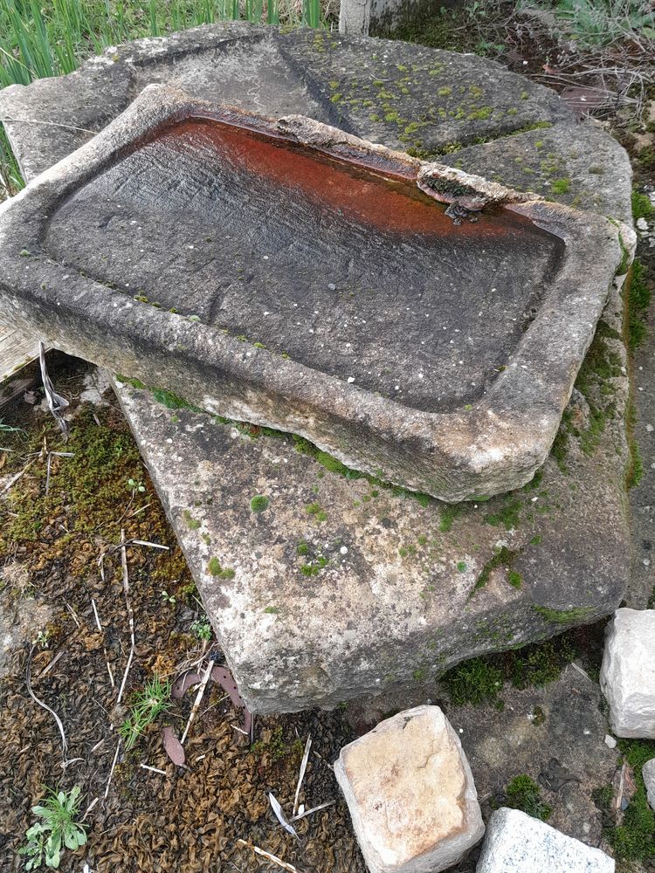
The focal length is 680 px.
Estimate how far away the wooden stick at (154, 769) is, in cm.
108.9
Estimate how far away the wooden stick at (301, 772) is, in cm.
108.2
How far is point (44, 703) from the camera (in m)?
1.130
